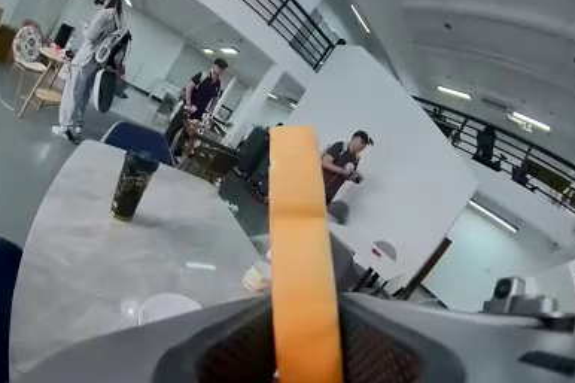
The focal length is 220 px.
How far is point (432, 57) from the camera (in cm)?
528.2
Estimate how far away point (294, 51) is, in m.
4.117
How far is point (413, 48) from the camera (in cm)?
547.7
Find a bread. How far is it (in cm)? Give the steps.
Pixel: (300, 249)
Endpoints: (271, 291), (335, 286)
Apparent size = sqrt((335 - 271)**2 + (291 - 286)**2) = 64 px
Actual size ~ 2.8 cm
Depth = focal length * actual size / apparent size = 220 * 2.8 / 64 = 9.6 cm
